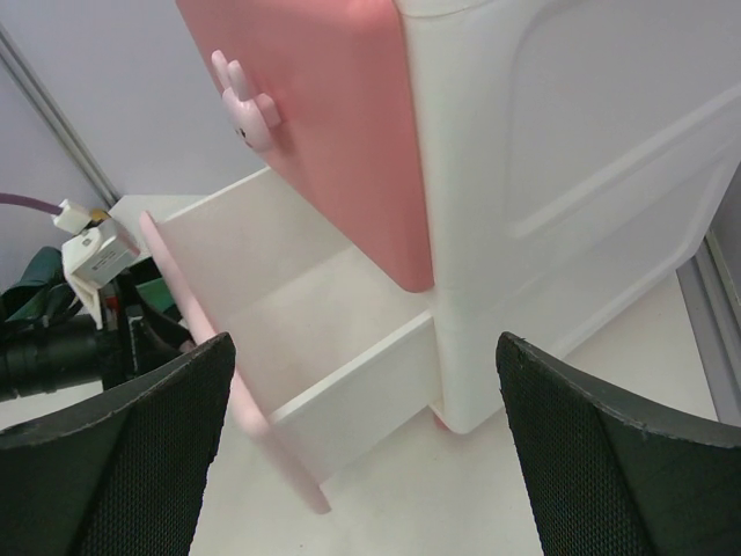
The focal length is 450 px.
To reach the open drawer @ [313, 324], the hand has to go left.
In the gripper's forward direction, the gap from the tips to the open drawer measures 9.6 in.
